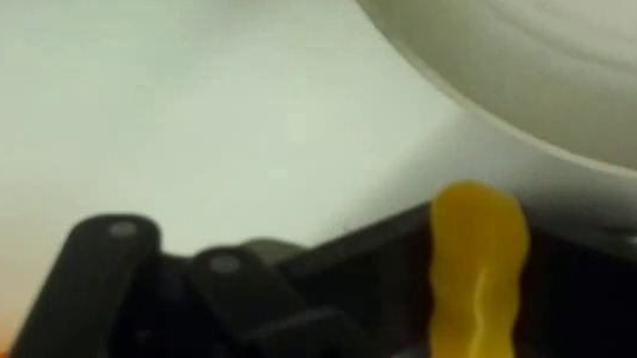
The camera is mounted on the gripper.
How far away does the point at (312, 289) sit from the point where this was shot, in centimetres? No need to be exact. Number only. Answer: 12
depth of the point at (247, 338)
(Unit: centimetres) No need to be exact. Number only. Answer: 10
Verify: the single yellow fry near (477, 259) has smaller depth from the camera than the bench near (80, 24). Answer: yes
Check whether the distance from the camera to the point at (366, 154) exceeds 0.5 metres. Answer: no
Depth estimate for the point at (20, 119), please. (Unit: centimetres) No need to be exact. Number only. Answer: 23
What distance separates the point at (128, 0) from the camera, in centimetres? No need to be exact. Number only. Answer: 21
